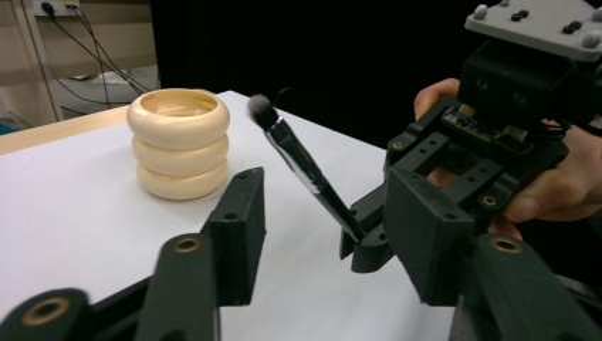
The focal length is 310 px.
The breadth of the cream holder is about 9.5 centimetres.
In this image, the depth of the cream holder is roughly 31.7 centimetres.
